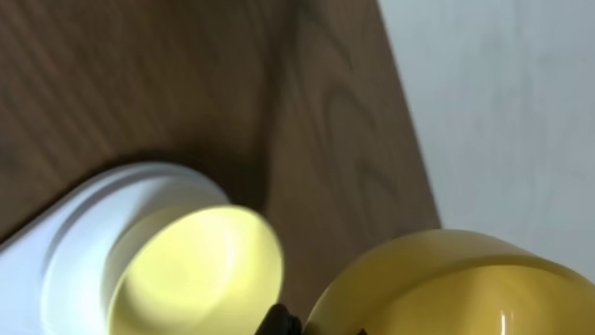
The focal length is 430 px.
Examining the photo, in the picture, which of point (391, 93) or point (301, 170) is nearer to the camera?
point (301, 170)

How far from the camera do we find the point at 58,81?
25.8cm

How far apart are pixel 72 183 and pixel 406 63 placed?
35.6 centimetres

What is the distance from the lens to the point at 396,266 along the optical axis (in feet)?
0.273

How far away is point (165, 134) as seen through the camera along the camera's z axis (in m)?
0.311

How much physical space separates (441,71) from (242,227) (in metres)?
0.289

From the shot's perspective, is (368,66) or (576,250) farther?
(576,250)

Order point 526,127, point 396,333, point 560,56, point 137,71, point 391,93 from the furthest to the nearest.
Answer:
point 391,93 > point 526,127 > point 560,56 > point 137,71 > point 396,333

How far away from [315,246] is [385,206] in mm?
125

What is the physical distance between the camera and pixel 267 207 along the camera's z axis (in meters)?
0.393

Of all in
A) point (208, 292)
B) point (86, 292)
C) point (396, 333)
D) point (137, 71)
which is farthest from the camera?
point (208, 292)

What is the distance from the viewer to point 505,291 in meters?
0.108

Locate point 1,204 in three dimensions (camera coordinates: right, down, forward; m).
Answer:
(-0.172, 0.022, 0.251)

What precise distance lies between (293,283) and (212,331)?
0.154 metres

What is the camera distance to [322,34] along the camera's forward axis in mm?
395

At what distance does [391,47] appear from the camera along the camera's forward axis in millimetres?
469

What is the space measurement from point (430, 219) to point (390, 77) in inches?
9.67

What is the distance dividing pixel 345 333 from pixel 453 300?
0.166 feet

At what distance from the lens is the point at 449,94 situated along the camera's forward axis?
0.466 metres

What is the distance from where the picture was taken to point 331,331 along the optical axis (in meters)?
0.075

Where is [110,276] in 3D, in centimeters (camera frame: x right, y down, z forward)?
(-10.6, 6.2, 24.2)

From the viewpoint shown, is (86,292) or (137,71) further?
(137,71)

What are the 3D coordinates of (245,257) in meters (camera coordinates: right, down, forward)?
(-0.037, 0.065, 0.305)
